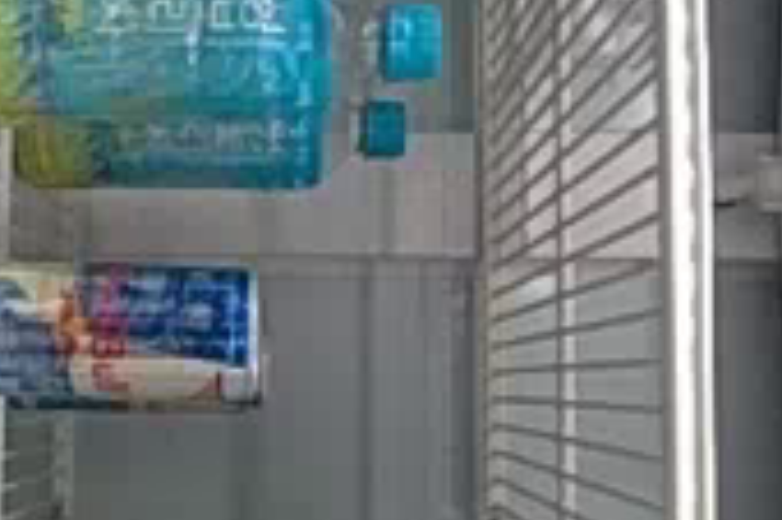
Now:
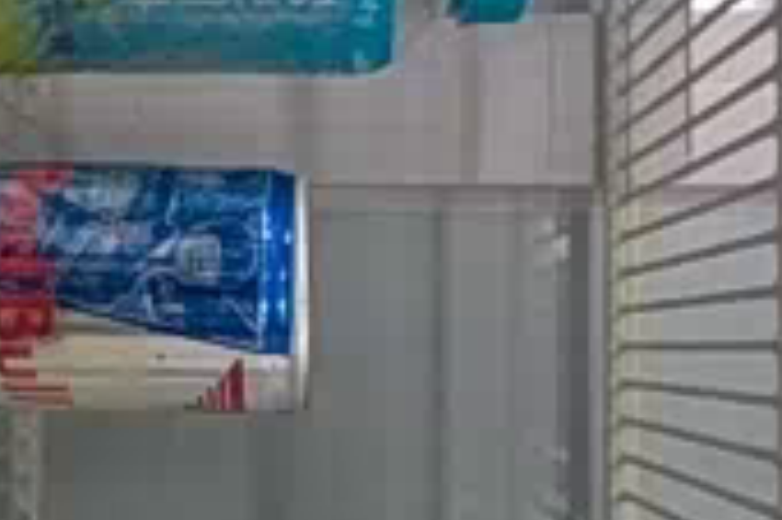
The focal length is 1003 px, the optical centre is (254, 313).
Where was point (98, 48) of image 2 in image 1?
[128, 175]
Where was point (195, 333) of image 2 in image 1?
[198, 356]
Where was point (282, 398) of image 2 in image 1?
[244, 391]
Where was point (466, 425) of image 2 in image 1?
[386, 430]
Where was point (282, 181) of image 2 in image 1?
[242, 276]
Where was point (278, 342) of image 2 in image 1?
[241, 361]
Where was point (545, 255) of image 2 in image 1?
[442, 305]
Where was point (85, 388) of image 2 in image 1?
[138, 386]
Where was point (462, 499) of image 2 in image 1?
[382, 484]
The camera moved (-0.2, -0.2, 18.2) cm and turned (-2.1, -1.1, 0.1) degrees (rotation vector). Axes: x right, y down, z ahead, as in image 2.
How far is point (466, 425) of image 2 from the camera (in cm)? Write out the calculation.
Same point in image 1: (386, 430)
Lens distortion: small
With the camera's turn undone = (386, 430) rotated by (2.1, 1.1, -0.1) degrees = (405, 393)
Disparity in x = 405 - 466 = -61 px
Pixels from centre = 405 - 254 = 151 px
Depth = (focal length × move right - pixels from centre × move ahead) / disparity = (1003 × (-0.2) - 151 × 18.2) / (-61) = (-200.6 - 2748.2) / (-61) = -2948.8 / (-61) = 48.3 cm
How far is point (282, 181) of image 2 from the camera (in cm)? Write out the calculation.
Same point in image 1: (242, 276)
Lens distortion: small
With the camera's turn undone = (242, 276) rotated by (2.1, 1.1, -0.1) degrees = (261, 239)
Disparity in y = 239 - 181 = 58 px
Pixels from centre = 239 - 313 = -74 px
Depth = (focal length × move down - pixels from centre × move ahead) / disparity = (1003 × (-0.2) - (-74) × 18.2) / 58 = (-200.6 - (-1346.8)) / 58 = 1146.2 / 58 = 19.8 cm
